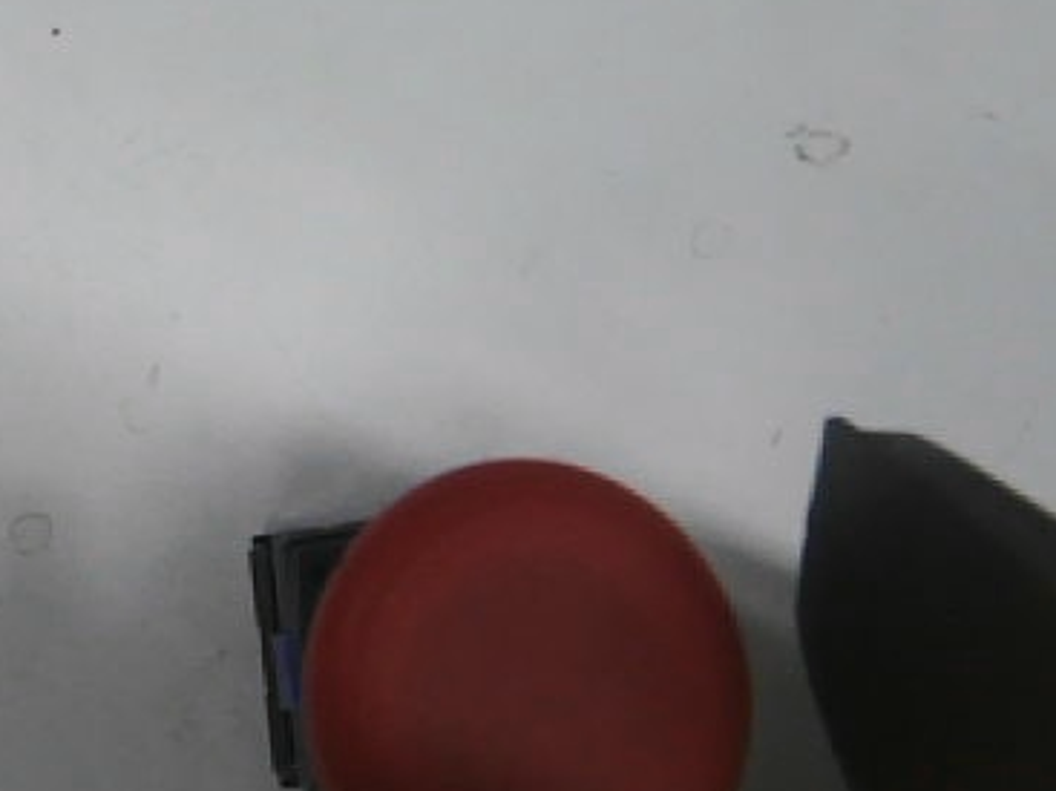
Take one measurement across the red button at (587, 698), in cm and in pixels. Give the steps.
Actual span ~ 3.9 cm
Edge pixels: (306, 698), (749, 698)
Apparent span = 749 - 306 = 443 px
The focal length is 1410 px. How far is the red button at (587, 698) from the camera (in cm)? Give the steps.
Depth = focal length * actual span / apparent span = 1410 * 3.9 / 443 = 12.4 cm
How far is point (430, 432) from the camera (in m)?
0.200
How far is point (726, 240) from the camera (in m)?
0.212
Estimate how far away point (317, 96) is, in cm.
21.0
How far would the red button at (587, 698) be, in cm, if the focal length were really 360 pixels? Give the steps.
Depth = focal length * actual span / apparent span = 360 * 3.9 / 443 = 3.2 cm
